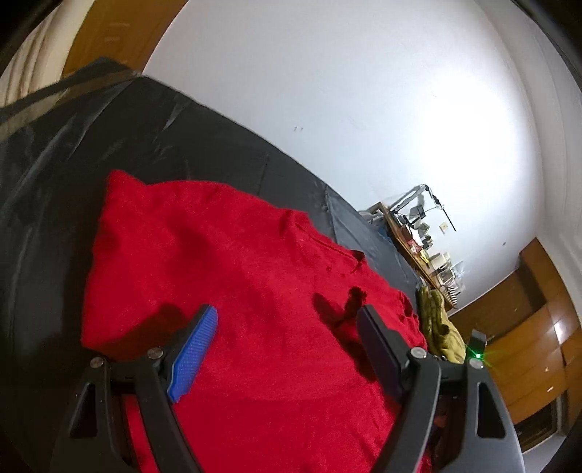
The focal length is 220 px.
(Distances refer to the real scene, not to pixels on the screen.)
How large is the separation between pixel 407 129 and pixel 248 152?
5.044 feet

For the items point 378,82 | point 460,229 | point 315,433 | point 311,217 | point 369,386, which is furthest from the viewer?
point 460,229

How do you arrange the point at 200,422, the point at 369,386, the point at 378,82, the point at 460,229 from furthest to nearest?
the point at 460,229, the point at 378,82, the point at 369,386, the point at 200,422

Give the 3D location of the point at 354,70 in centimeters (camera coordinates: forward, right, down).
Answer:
(107.7, 44.0, -115.3)

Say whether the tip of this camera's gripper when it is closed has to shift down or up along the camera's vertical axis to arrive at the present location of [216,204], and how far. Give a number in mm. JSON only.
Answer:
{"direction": "up", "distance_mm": 78}

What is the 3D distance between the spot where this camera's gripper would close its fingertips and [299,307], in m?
0.078

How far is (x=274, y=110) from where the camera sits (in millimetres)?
1312

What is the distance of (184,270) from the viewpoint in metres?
0.155

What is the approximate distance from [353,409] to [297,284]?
145mm

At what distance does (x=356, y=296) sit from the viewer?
0.279 meters

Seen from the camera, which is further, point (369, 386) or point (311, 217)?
point (311, 217)

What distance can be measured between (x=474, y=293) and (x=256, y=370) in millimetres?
4452

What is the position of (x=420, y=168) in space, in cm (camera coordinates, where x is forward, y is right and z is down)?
(153.8, 110.4, -65.0)

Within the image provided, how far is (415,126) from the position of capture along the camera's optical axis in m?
1.295

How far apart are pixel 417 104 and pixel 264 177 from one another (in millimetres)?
1582

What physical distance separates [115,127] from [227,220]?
205 mm

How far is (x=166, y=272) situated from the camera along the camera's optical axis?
0.473 ft

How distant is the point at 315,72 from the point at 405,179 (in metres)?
1.114

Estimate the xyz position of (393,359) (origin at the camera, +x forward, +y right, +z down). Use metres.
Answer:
(0.071, 0.041, 0.043)

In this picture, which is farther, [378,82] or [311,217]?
[378,82]

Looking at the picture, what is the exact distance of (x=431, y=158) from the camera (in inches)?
57.61

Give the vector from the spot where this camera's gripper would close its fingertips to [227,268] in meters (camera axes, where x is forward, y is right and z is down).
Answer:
(0.043, -0.047, -0.017)

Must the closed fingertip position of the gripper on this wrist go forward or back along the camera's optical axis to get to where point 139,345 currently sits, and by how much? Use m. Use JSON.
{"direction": "back", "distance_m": 0.029}

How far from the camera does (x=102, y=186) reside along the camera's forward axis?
0.493 feet

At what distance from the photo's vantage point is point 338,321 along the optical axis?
0.231 m

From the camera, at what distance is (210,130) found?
1.077 feet
